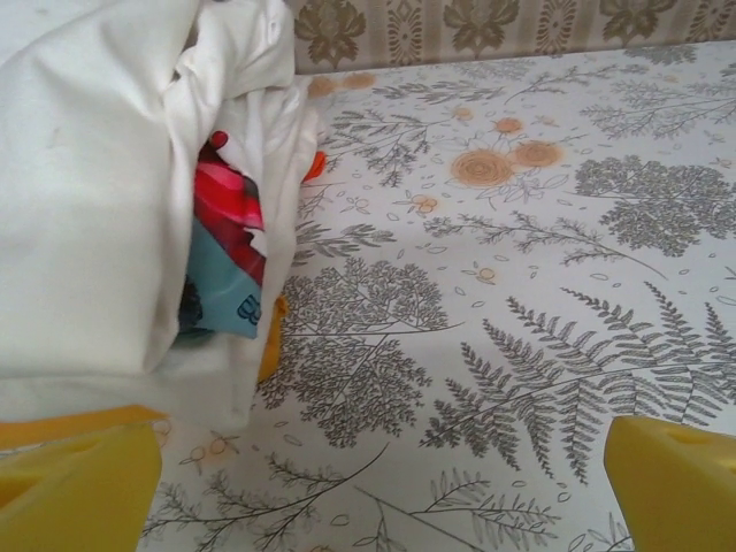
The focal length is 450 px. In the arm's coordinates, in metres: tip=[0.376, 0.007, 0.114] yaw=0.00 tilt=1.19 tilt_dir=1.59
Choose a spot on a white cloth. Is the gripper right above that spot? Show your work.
White cloth: at (113, 100)
Spot straight below the gripper: (400, 545)
Gap right in the picture ≈ -0.074 m
Gap up in the picture ≈ 0.088 m
Picture right, in the arm's axes = (cos(yaw), sin(yaw)) = (cos(0.00), sin(0.00)) = (1.000, 0.000)
Picture up, in the arm's axes = (-sin(yaw), cos(yaw)) = (0.000, 1.000)
Move = gap right × picture right + gap up × picture up = -0.074 × (1.000, 0.000) + 0.088 × (0.000, 1.000) = (-0.074, 0.088) m
Target = tip + move = (0.376, 0.007) + (-0.074, 0.088) = (0.302, 0.095) m
Distance to move = √((-0.074)² + 0.088²) = 0.115 m
Lined up (within 0.02 m)? 0.115 ≥ 0.02, so no
